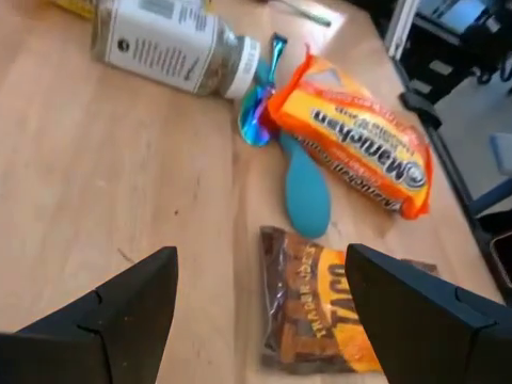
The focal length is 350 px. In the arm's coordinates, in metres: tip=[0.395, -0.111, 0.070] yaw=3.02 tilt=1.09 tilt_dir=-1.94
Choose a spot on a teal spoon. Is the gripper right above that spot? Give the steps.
Teal spoon: at (308, 192)
Going straight down, the gripper lands at: (185, 324)
Gap right in the picture ≈ 0.072 m
Gap up in the picture ≈ 0.090 m
Picture right, in the arm's axes = (cos(yaw), sin(yaw)) = (cos(3.02), sin(3.02)) = (-0.993, 0.121)
Picture up, in the arm's axes = (-sin(yaw), cos(yaw)) = (-0.121, -0.993)
Move = gap right · picture right + gap up · picture up = 0.072 · (-0.993, 0.121) + 0.090 · (-0.121, -0.993) = (-0.082, -0.081) m
New position = tip + move = (0.395, -0.111) + (-0.082, -0.081) = (0.313, -0.192) m
Distance to move = √((-0.082)² + (-0.081)²) = 0.115 m
Lined up (within 0.02 m)? 0.115 ≥ 0.02, so no
